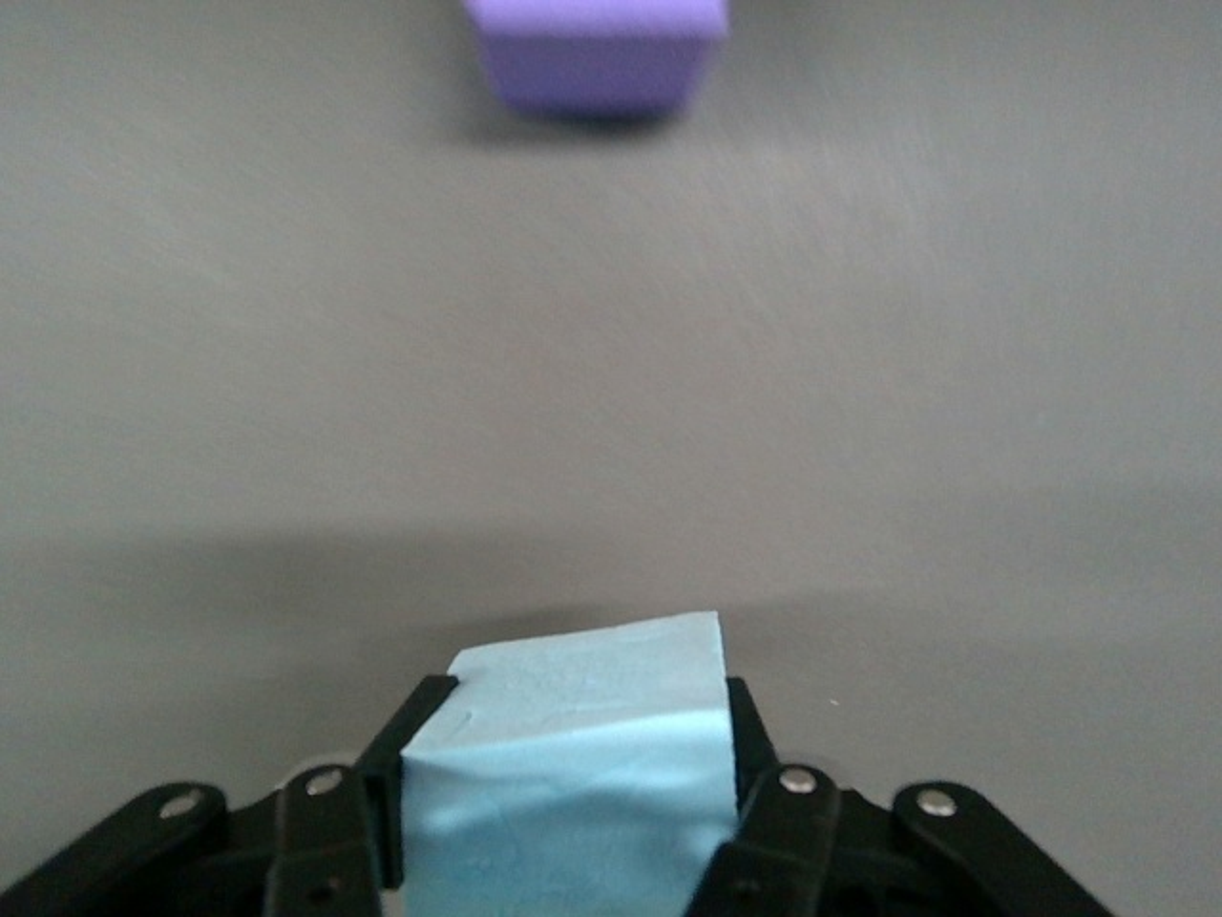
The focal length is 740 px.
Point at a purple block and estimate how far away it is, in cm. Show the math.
Location: (596, 58)
Edge pixels: (484, 58), (707, 58)
Span in the image = 707 - 484 = 223 px
Real span: about 6.3 cm
Depth = focal length * real span / span in the image = 740 * 6.3 / 223 = 20.9 cm
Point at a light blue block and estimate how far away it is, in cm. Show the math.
Location: (569, 774)
Edge pixels: (405, 764), (732, 764)
Span in the image = 732 - 405 = 327 px
Real span: about 5.6 cm
Depth = focal length * real span / span in the image = 740 * 5.6 / 327 = 12.7 cm
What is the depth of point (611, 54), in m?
0.20
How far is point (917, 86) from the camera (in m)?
0.24
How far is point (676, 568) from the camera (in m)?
0.25
